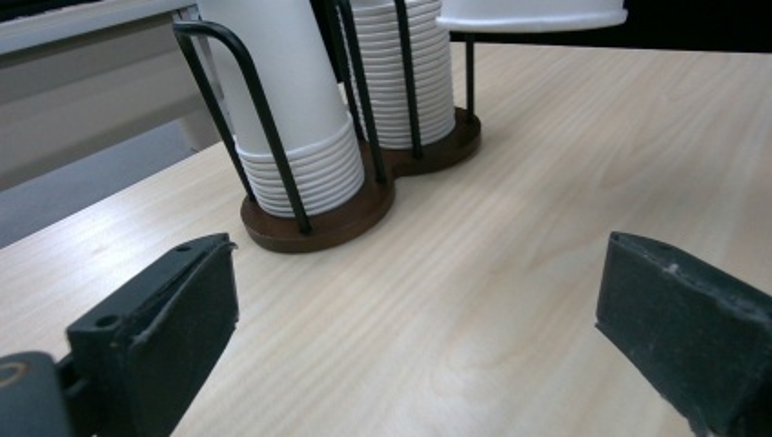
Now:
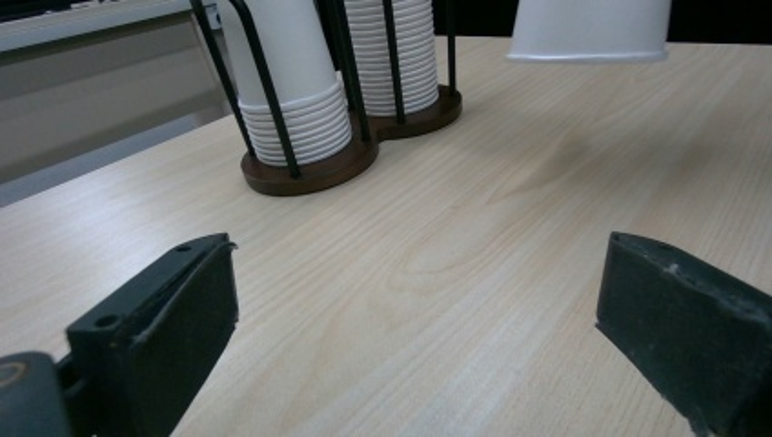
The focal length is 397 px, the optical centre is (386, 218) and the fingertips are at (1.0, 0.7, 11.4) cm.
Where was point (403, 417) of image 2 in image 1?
out of view
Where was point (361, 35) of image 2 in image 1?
[373, 62]
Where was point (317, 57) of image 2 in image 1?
[325, 98]
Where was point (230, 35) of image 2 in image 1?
[224, 74]
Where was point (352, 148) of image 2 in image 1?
[366, 192]
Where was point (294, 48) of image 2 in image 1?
[299, 88]
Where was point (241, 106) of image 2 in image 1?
[239, 152]
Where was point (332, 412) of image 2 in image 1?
out of view
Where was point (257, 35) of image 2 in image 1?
[259, 81]
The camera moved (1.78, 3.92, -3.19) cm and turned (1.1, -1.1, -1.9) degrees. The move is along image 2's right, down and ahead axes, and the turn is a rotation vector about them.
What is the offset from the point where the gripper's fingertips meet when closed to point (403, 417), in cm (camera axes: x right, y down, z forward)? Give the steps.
Same point in image 1: out of view, so can't triangulate
Depth ≈ 13.5 cm
Right of the camera = (x - centre x) × depth / focal length = (403 - 386) × 13.5 / 397 = 0.6 cm
Down from the camera = (y - centre y) × depth / focal length = (417 - 218) × 13.5 / 397 = 6.8 cm
From the fingertips = (right, down, depth) - fingertips = (0.6, 6.8, 13.5) - (1.0, 0.7, 11.4) = (-0.4, 6.1, 2.1) cm
Between the fingers? no
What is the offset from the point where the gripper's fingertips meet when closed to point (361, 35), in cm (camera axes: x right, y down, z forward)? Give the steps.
Same point in image 1: (373, 62)
Lens distortion: small
Corrected for the turn = (373, 62) rotated by (-1.1, 1.1, 1.9) degrees = (386, 71)
Parallax in y = 71 - 35 = 36 px
Pixels from centre = 71 - 218 = -147 px
Depth = (focal length × move down - pixels from centre × move ahead) / parallax = (397 × 3.92 - (-147) × (-3.19)) / 36 = (1556.24 - 468.93) / 36 = 1087.31 / 36 = 30.2 cm
Right of the camera = (x - centre x) × depth / focal length = (361 - 386) × 30.2 / 397 = -1.9 cm
Down from the camera = (y - centre y) × depth / focal length = (35 - 218) × 30.2 / 397 = -13.9 cm
From the fingertips = (right, down, depth) - fingertips = (-1.9, -13.9, 30.2) - (1.0, 0.7, 11.4) = (-2.9, -14.6, 18.8) cm
Between the fingers? no
